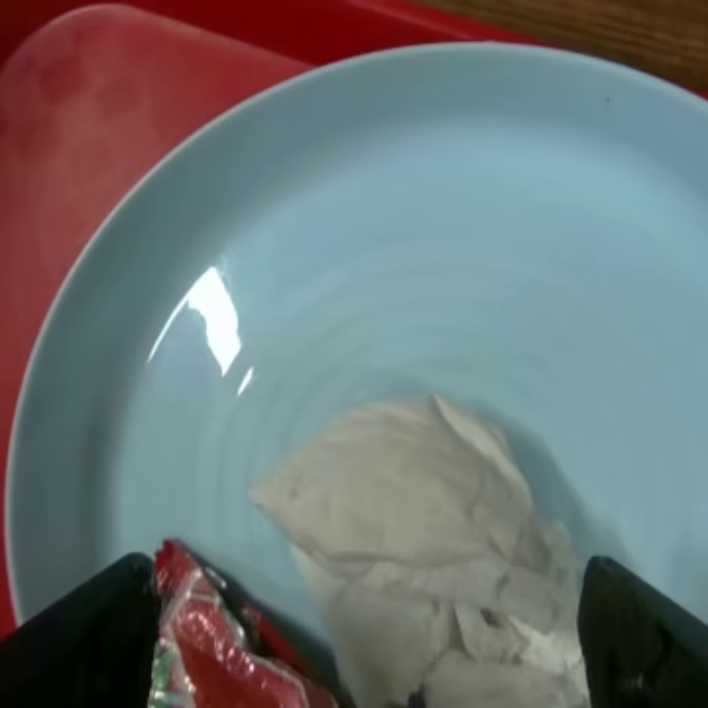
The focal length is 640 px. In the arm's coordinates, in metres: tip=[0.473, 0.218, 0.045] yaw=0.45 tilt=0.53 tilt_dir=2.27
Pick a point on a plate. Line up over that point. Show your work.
Plate: pixel (476, 223)
Where the gripper would land: (390, 544)
Error right in the picture ≈ 0.017 m
Error up in the picture ≈ 0.068 m
Picture right, in the arm's axes = (cos(yaw), sin(yaw)) = (cos(0.45), sin(0.45)) = (0.900, 0.435)
Picture up, in the arm's axes = (-sin(yaw), cos(yaw)) = (-0.435, 0.900)
Move = error right × picture right + error up × picture up = 0.017 × (0.900, 0.435) + 0.068 × (-0.435, 0.900) = (-0.014, 0.069) m
New position = tip + move = (0.473, 0.218) + (-0.014, 0.069) = (0.459, 0.287) m
Length of the move = √((-0.014)² + 0.069²) = 0.070 m
Lined up before the move (within 0.02 m)? 0.070 ≥ 0.02, so no
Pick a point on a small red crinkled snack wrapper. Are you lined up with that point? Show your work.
Small red crinkled snack wrapper: pixel (209, 669)
Where the gripper would land: (390, 544)
Error right in the picture ≈ -0.039 m
Error up in the picture ≈ -0.029 m
Picture right, in the arm's axes = (cos(yaw), sin(yaw)) = (cos(0.45), sin(0.45)) = (0.900, 0.435)
Picture up, in the arm's axes = (-sin(yaw), cos(yaw)) = (-0.435, 0.900)
Move = error right × picture right + error up × picture up = -0.039 × (0.900, 0.435) + (-0.029) × (-0.435, 0.900) = (-0.022, -0.043) m
New position = tip + move = (0.473, 0.218) + (-0.022, -0.043) = (0.451, 0.175) m
Length of the move = √((-0.022)² + (-0.043)²) = 0.048 m
Lined up (within 0.02 m)? 0.048 ≥ 0.02, so no
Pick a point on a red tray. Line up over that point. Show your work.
Red tray: pixel (8, 148)
Where the gripper would land: (390, 544)
Error right in the picture ≈ -0.106 m
Error up in the picture ≈ 0.096 m
Picture right, in the arm's axes = (cos(yaw), sin(yaw)) = (cos(0.45), sin(0.45)) = (0.900, 0.435)
Picture up, in the arm's axes = (-sin(yaw), cos(yaw)) = (-0.435, 0.900)
Move = error right × picture right + error up × picture up = -0.106 × (0.900, 0.435) + 0.096 × (-0.435, 0.900) = (-0.137, 0.040) m
New position = tip + move = (0.473, 0.218) + (-0.137, 0.040) = (0.336, 0.258) m
Length of the move = √((-0.137)² + 0.040²) = 0.143 m
Lined up before the move (within 0.02 m)? 0.143 ≥ 0.02, so no
